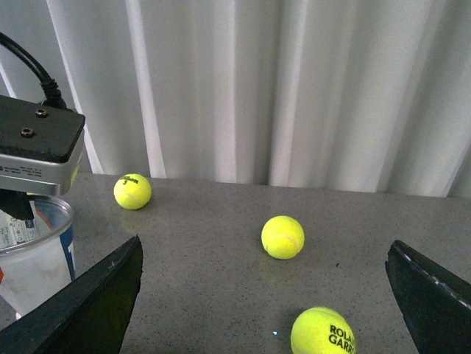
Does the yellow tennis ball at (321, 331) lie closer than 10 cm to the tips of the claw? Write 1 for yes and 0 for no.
0
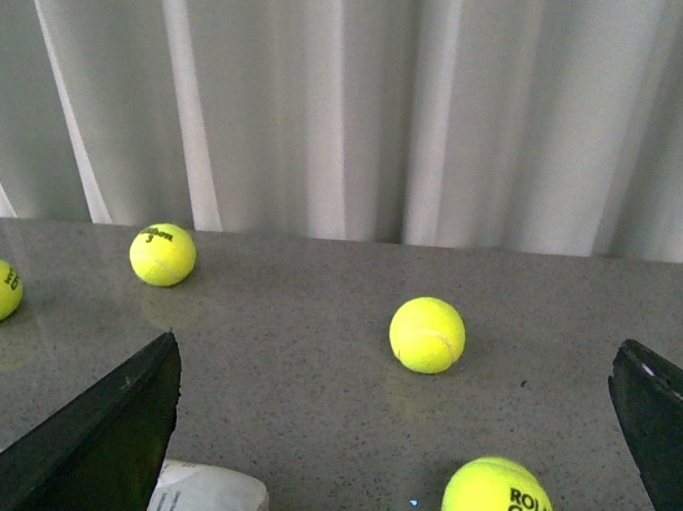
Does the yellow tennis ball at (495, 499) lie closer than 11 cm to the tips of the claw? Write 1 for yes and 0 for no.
0
